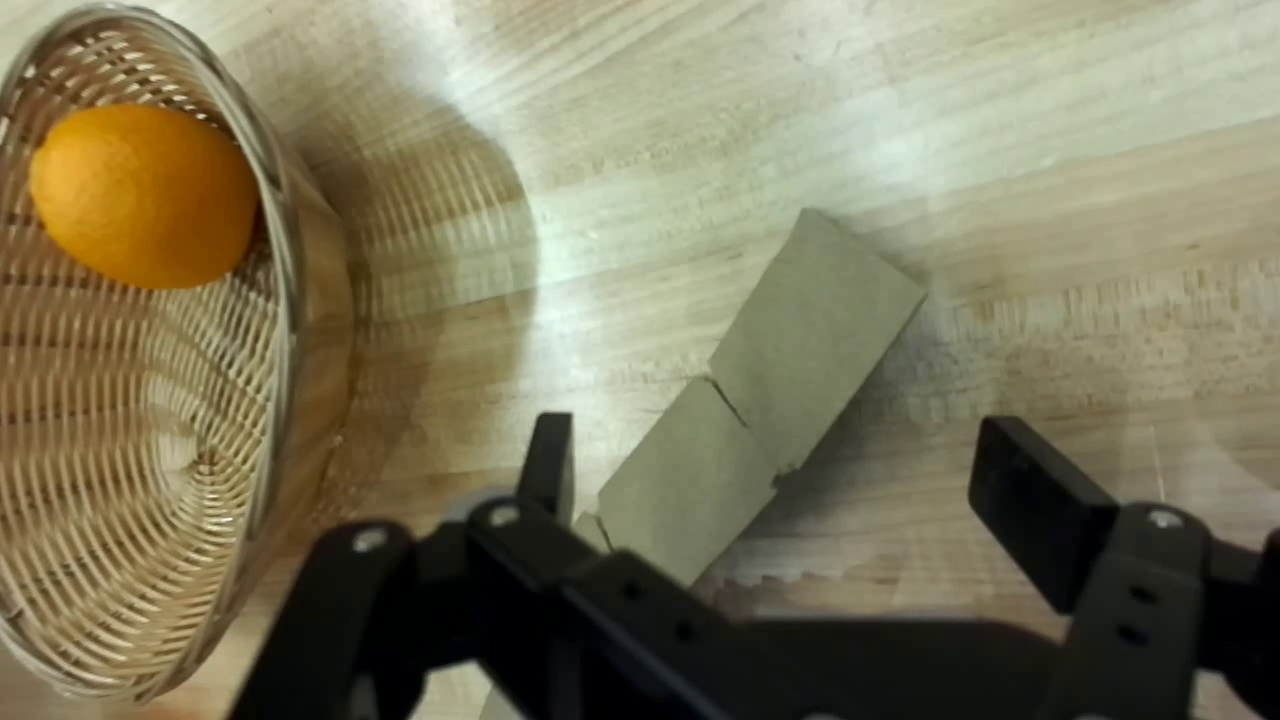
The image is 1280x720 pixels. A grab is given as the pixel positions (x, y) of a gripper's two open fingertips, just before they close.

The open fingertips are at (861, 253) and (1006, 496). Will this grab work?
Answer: No

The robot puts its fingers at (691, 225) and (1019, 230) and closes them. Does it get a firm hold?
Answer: No

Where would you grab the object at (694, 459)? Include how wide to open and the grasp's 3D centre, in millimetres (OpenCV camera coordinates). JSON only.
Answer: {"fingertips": [[674, 346], [844, 482]], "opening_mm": 57, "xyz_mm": [31, 14, 194]}

